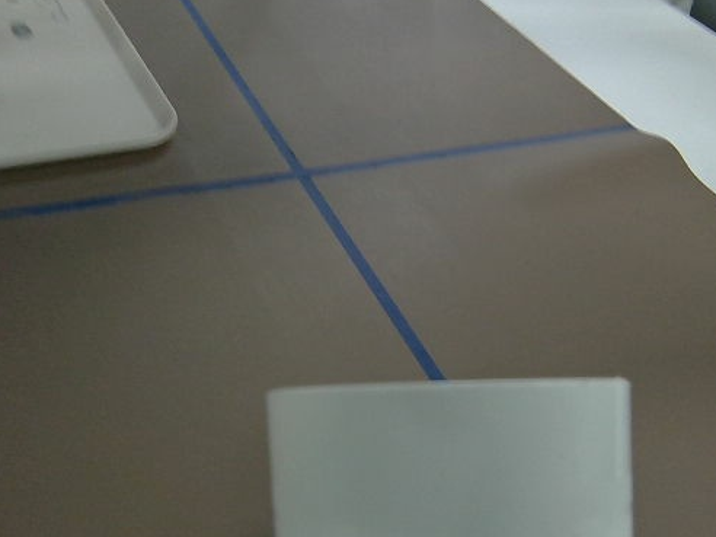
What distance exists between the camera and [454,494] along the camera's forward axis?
0.334 ft

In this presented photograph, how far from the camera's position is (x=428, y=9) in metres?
0.754

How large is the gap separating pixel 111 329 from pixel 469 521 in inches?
12.94

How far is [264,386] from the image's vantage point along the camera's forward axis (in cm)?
38.8

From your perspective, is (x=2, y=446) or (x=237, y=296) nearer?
(x=2, y=446)

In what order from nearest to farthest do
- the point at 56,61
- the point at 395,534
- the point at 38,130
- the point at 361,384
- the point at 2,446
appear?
the point at 395,534
the point at 2,446
the point at 361,384
the point at 38,130
the point at 56,61

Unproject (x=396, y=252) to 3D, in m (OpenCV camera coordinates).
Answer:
(0.028, -0.012, 0.483)

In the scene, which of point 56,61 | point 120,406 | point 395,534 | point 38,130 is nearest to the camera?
point 395,534

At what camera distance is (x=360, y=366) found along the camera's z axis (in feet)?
1.347

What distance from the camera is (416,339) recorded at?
0.434 meters

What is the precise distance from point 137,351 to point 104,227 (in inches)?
3.93

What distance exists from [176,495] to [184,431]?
3.5 cm

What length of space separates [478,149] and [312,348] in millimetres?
273

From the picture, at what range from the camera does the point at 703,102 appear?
98.4 centimetres

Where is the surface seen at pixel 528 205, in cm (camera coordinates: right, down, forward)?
(14.2, -5.2, 55.3)

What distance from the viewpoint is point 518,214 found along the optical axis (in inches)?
21.37

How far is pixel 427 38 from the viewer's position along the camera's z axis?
70.8 cm

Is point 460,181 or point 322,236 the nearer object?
point 322,236

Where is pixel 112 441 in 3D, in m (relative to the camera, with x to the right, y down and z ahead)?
(-0.124, 0.088, 0.348)

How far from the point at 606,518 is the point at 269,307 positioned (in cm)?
33.4

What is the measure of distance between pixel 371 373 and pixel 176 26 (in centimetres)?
39.2

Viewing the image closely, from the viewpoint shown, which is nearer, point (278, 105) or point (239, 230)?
point (239, 230)

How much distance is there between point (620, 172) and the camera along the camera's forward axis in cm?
61.7
